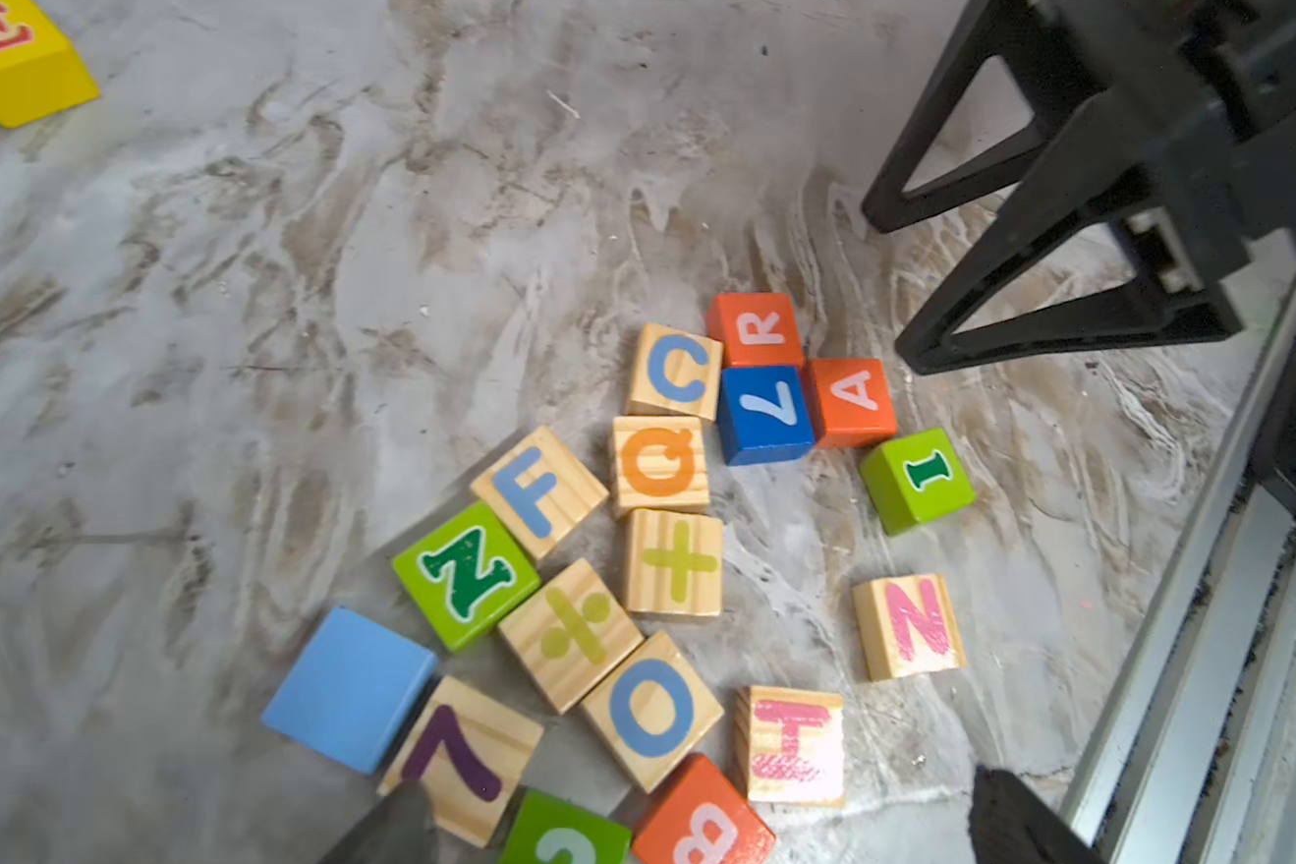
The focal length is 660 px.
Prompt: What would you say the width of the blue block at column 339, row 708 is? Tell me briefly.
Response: Something like 3.0 cm.

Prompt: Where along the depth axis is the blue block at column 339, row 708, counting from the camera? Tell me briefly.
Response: 16.4 cm from the camera.

